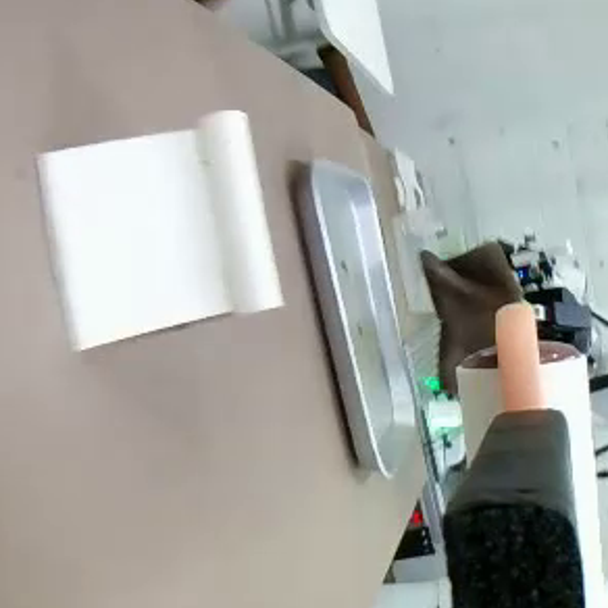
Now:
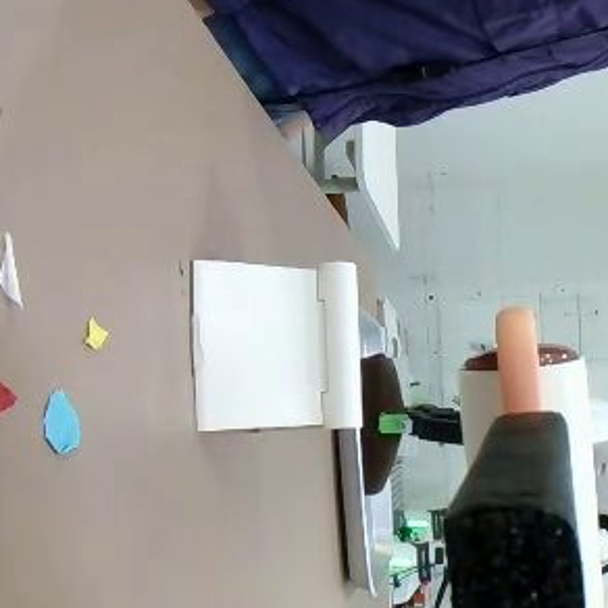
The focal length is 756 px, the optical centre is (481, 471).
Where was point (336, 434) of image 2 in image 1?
[311, 301]
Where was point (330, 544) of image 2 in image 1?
[325, 429]
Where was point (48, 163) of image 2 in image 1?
out of view
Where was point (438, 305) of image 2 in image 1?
[463, 149]
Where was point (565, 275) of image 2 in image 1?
[591, 103]
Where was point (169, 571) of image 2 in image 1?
[54, 528]
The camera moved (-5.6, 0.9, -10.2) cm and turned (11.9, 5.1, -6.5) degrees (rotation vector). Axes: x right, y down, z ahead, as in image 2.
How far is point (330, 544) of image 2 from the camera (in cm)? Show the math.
Same point in image 1: (325, 429)
Lens distortion: small
Corrected for the turn = (325, 429) rotated by (-11.9, -5.1, 6.5) degrees = (249, 566)
Parallax in x = 249 - 330 = -81 px
Pixels from centre = 249 - 481 = -232 px
Depth = (focal length * move right - pixels from centre * move ahead) / parallax = (756 * (-5.6) - (-232) * (-10.2)) / (-81) = (-4233.6 - 2366.4) / (-81) = -6600 / (-81) = 81.5 cm
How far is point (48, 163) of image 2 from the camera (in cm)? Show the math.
Same point in image 1: out of view, so can't triangulate
Depth by eye ~ 24.8 cm
